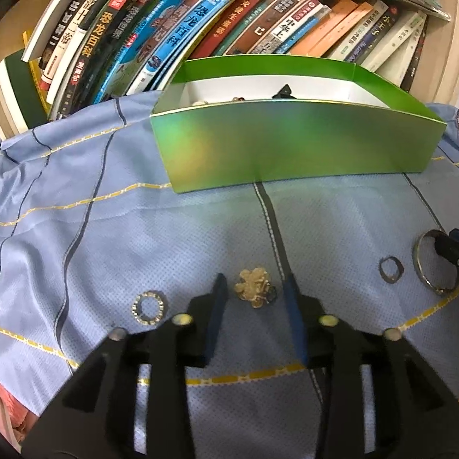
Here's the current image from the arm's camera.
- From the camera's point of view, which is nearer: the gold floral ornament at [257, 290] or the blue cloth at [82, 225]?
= gold floral ornament
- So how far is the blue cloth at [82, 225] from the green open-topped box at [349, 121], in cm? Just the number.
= 24.4
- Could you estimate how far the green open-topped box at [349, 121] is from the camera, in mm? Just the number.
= 139
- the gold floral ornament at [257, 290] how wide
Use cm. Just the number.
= 2.1
